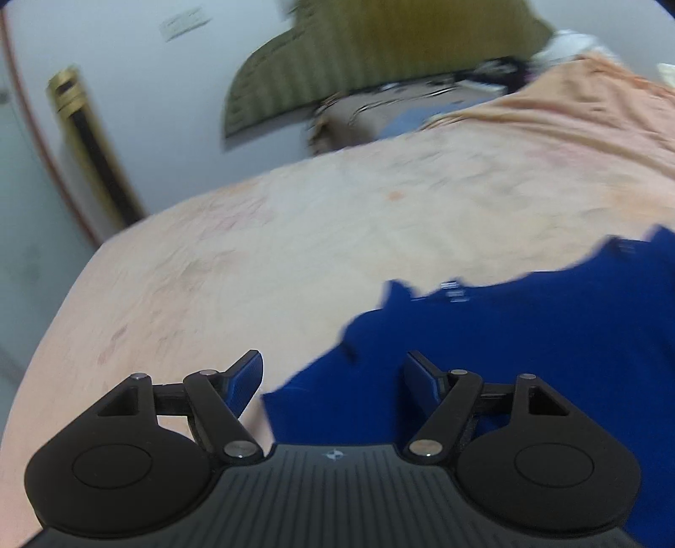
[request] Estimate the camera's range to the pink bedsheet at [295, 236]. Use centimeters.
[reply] 33.7 cm
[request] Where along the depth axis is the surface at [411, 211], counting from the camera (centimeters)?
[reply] 31.9 cm
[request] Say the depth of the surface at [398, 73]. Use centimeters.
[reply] 113.6 cm
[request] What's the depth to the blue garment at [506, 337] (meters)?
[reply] 0.178 m
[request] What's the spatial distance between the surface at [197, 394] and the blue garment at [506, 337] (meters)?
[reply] 0.177 m
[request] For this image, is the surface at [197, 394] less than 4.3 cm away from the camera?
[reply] No
